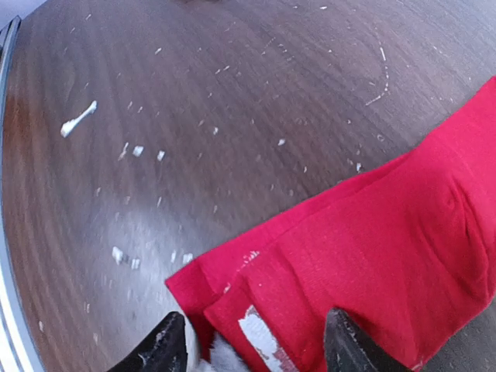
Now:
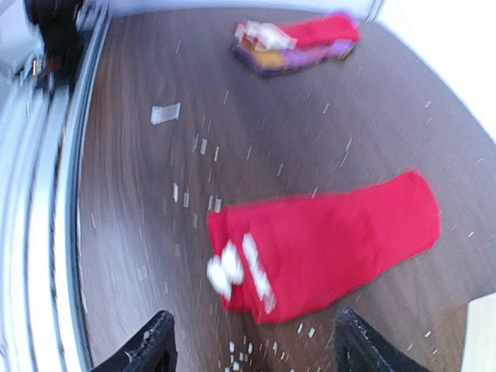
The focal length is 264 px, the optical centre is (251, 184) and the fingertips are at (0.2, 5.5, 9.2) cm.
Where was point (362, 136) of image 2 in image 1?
[396, 31]
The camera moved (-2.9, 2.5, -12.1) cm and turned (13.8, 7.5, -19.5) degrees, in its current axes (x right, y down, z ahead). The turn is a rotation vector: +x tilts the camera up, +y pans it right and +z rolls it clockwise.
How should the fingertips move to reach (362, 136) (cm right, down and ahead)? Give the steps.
In image 1: (396, 31)
Lens distortion: too large to triangulate
Estimated depth: about 29.4 cm
Right of the camera: about 13.3 cm
Down from the camera: about -5.7 cm
From the fingertips = (right, down, depth) - fingertips = (13.3, -5.7, 29.4) - (0.2, 5.5, 9.2) = (13.1, -11.2, 20.2) cm
Between the fingers? no
